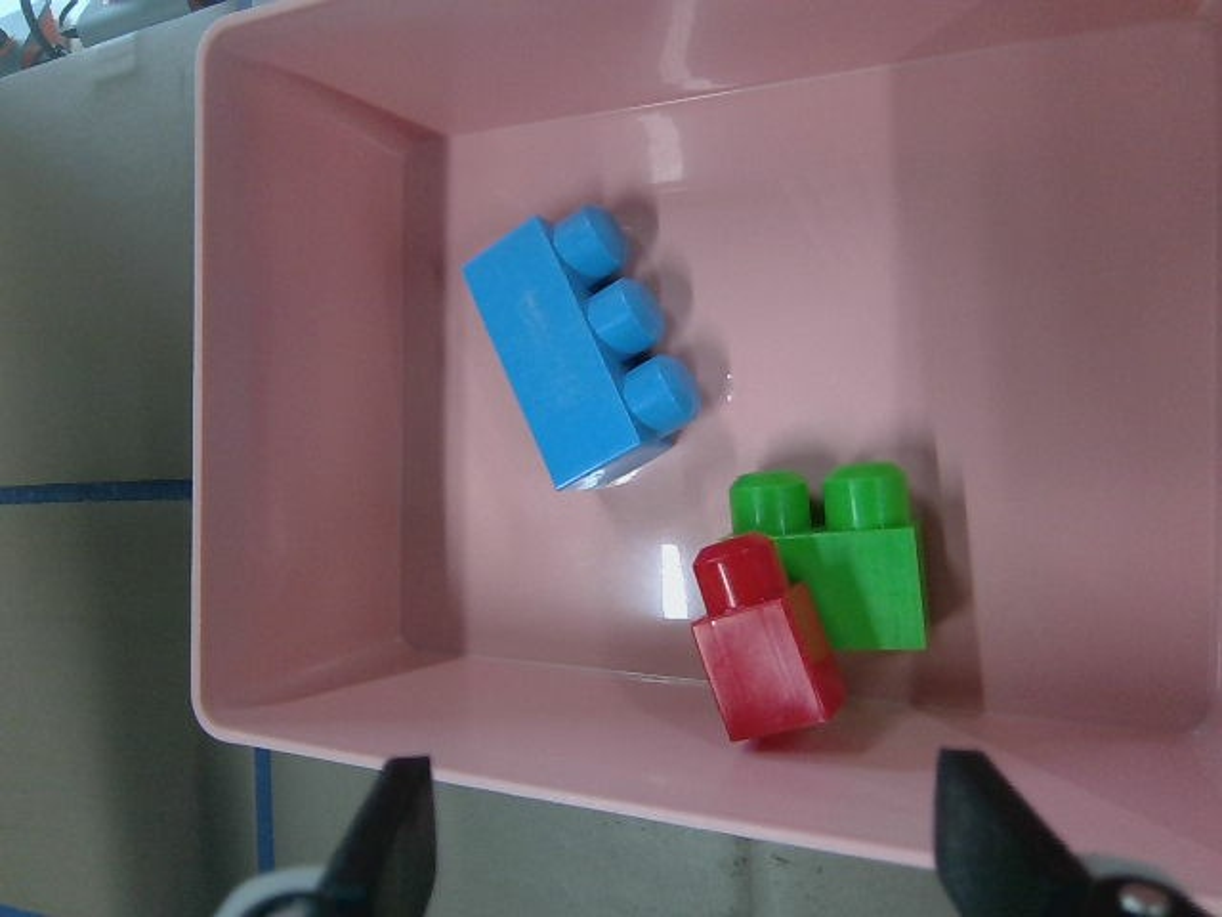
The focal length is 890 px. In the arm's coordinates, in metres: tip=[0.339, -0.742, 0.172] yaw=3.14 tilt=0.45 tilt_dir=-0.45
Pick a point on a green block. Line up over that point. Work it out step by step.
Green block: pixel (860, 564)
Spot straight below the gripper: (804, 680)
Gap right in the image ≈ 0.014 m
Gap up in the image ≈ 0.033 m
Image right, in the arm's axes = (cos(yaw), sin(yaw)) = (cos(3.14), sin(3.14)) = (-1.000, 0.002)
Image up, in the arm's axes = (-sin(yaw), cos(yaw)) = (-0.002, -1.000)
Move = gap right × image right + gap up × image up = 0.014 × (-1.000, 0.002) + 0.033 × (-0.002, -1.000) = (-0.014, -0.033) m
Target = tip + move = (0.339, -0.742) + (-0.014, -0.033) = (0.325, -0.775) m
Distance to move = √((-0.014)² + (-0.033)²) = 0.036 m
Lined up before the move (within 0.02 m)? 0.036 ≥ 0.02, so no
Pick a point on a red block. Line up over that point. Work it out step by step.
Red block: pixel (766, 654)
Spot straight below the gripper: (804, 680)
Gap right in the image ≈ -0.010 m
Gap up in the image ≈ 0.008 m
Image right, in the arm's axes = (cos(yaw), sin(yaw)) = (cos(3.14), sin(3.14)) = (-1.000, 0.002)
Image up, in the arm's axes = (-sin(yaw), cos(yaw)) = (-0.002, -1.000)
Move = gap right × image right + gap up × image up = -0.010 × (-1.000, 0.002) + 0.008 × (-0.002, -1.000) = (0.010, -0.008) m
Target = tip + move = (0.339, -0.742) + (0.010, -0.008) = (0.349, -0.750) m
Distance to move = √(0.010² + (-0.008)²) = 0.013 m
Lined up before the move (within 0.02 m)? 0.013 < 0.02, so yes
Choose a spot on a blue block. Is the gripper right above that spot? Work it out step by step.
Blue block: pixel (569, 329)
Spot straight below the gripper: (804, 680)
Gap right in the image ≈ -0.082 m
Gap up in the image ≈ 0.117 m
Image right, in the arm's axes = (cos(yaw), sin(yaw)) = (cos(3.14), sin(3.14)) = (-1.000, 0.002)
Image up, in the arm's axes = (-sin(yaw), cos(yaw)) = (-0.002, -1.000)
Move = gap right × image right + gap up × image up = -0.082 × (-1.000, 0.002) + 0.117 × (-0.002, -1.000) = (0.082, -0.117) m
Target = tip + move = (0.339, -0.742) + (0.082, -0.117) = (0.421, -0.859) m
Distance to move = √(0.082² + (-0.117)²) = 0.143 m
Lined up (within 0.02 m)? 0.143 ≥ 0.02, so no
